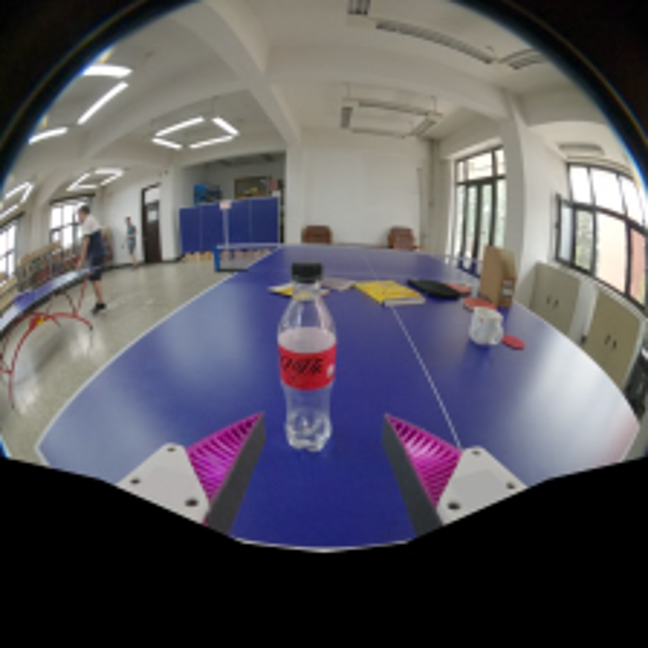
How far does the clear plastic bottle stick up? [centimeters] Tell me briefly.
It stands 23.7 centimetres high.
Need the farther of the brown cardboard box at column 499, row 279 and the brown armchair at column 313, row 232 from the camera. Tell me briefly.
The brown armchair is more distant.
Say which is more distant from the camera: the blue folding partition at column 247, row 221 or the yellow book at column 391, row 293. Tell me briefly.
The blue folding partition is further away.
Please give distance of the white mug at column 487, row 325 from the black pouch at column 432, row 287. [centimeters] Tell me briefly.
About 55.2 centimetres apart.
